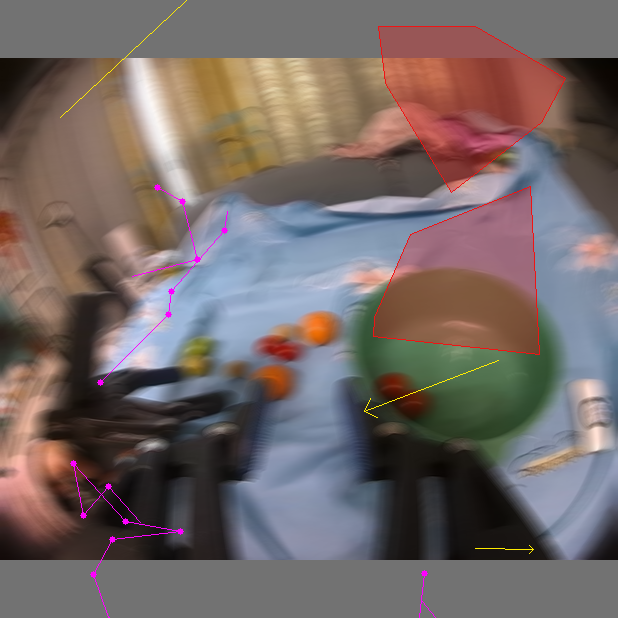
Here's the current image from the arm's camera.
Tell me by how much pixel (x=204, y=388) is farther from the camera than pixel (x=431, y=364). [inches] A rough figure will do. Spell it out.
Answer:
Three inches.
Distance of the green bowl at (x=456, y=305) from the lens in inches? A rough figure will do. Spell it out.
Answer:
Ten inches.
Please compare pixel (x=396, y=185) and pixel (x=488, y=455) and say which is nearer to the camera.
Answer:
Pixel (x=488, y=455).
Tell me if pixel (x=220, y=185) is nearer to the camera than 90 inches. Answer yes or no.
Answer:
Yes.
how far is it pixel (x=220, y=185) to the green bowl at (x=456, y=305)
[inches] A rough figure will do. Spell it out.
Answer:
Forty-six inches.
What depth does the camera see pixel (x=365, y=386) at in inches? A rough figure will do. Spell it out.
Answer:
Six inches.
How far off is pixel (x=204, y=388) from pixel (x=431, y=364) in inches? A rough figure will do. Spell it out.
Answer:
Twelve inches.
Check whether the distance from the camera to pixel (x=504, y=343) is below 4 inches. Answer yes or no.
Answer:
No.
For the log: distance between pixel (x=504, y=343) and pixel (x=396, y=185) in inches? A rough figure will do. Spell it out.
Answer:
Twenty inches.
